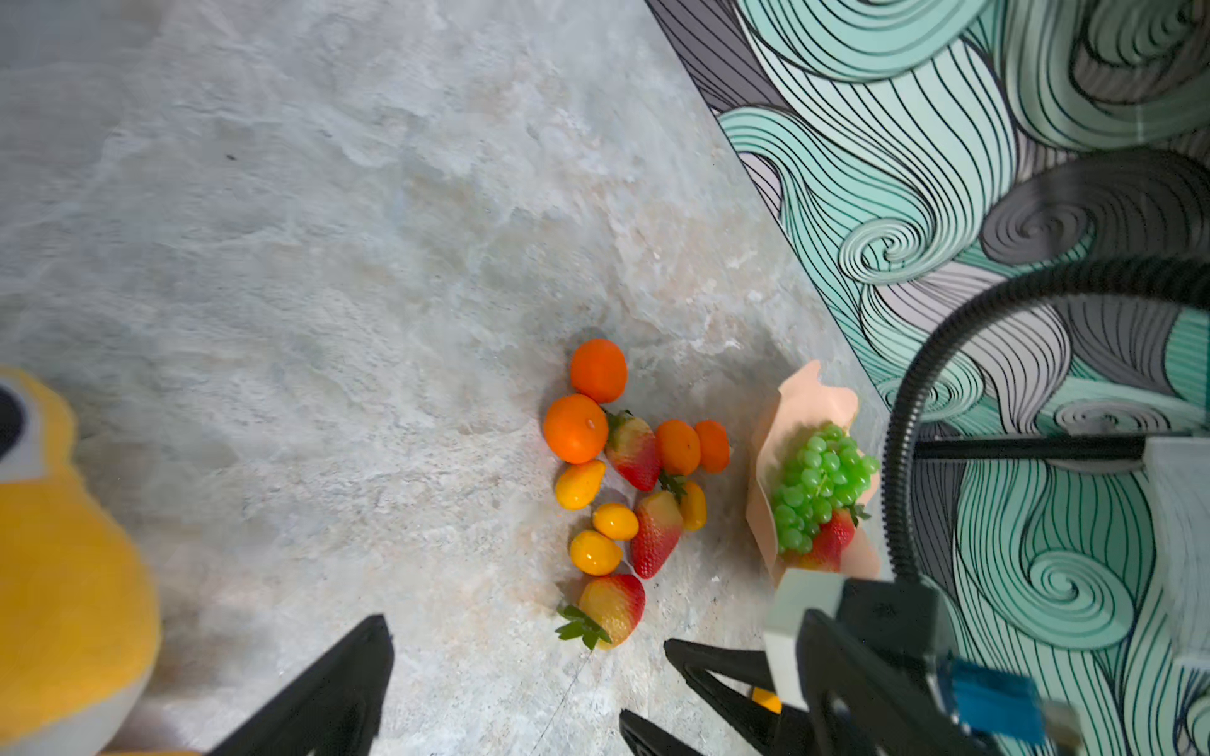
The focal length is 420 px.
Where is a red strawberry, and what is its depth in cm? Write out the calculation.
Pixel: (632, 447)
Edges: (626, 411), (638, 488)
Span in the image = √((638 - 626)² + (488 - 411)²) = 78 px
Actual span ≈ 5.4 cm
Depth = focal length · actual span / span in the image = 420 · 5.4 / 78 = 29.1 cm
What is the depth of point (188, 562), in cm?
16.9
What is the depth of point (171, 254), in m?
0.175
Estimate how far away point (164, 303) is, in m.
0.172
